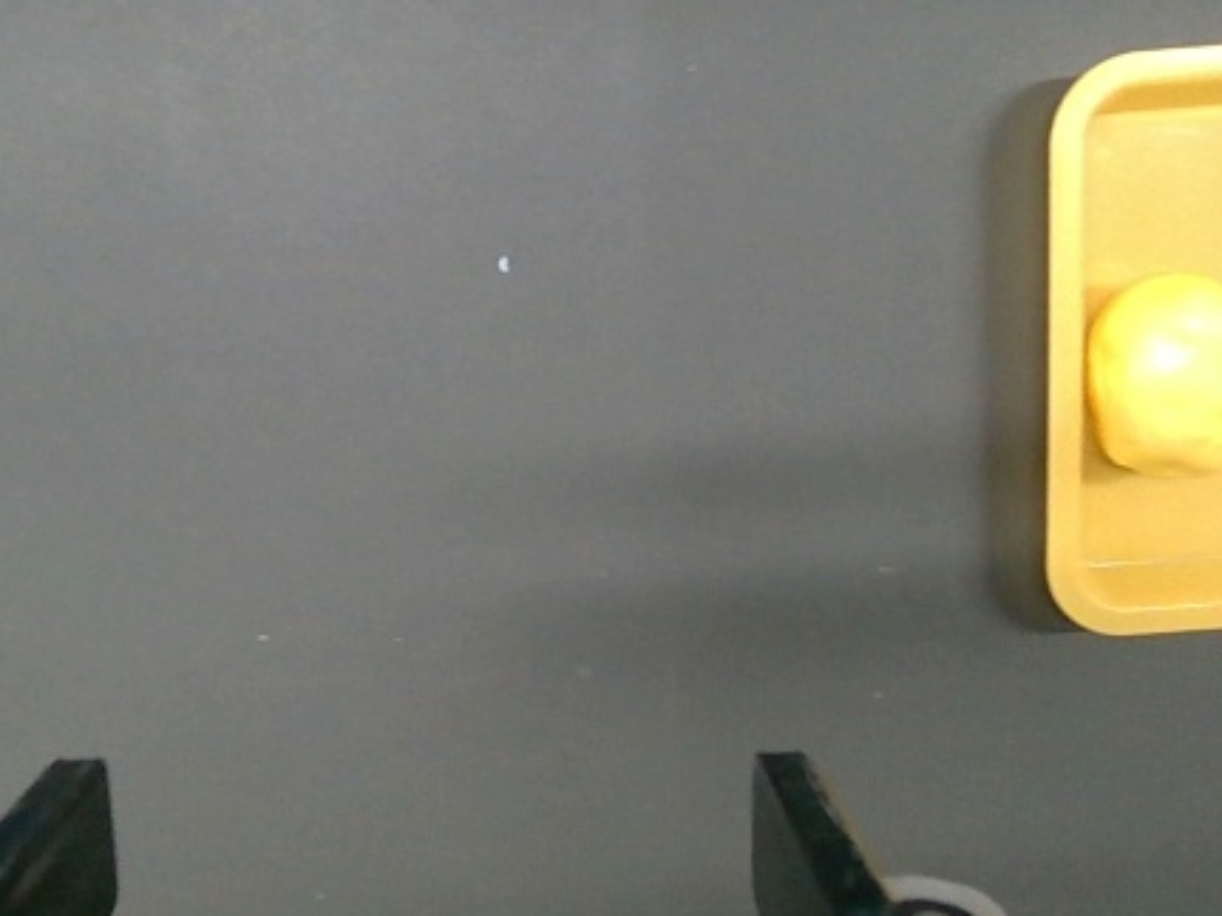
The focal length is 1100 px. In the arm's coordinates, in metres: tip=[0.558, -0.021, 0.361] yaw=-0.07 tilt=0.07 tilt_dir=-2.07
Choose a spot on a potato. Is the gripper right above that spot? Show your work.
Potato: at (1166, 375)
Where the gripper would land: (504, 431)
Offset right in the picture ~ 0.284 m
Offset up in the picture ~ 0.027 m
Picture right, in the arm's axes = (cos(yaw), sin(yaw)) = (cos(-0.07), sin(-0.07)) = (0.998, -0.070)
Picture up, in the arm's axes = (-sin(yaw), cos(yaw)) = (0.070, 0.998)
Move = offset right * picture right + offset up * picture up = 0.284 * (0.998, -0.070) + 0.027 * (0.070, 0.998) = (0.285, 0.007) m
New position = tip + move = (0.558, -0.021) + (0.285, 0.007) = (0.843, -0.014) m
Distance to move = sqrt(0.285**2 + 0.007**2) = 0.285 m
Lined up (within 0.02 m)? 0.285 >= 0.02, so no
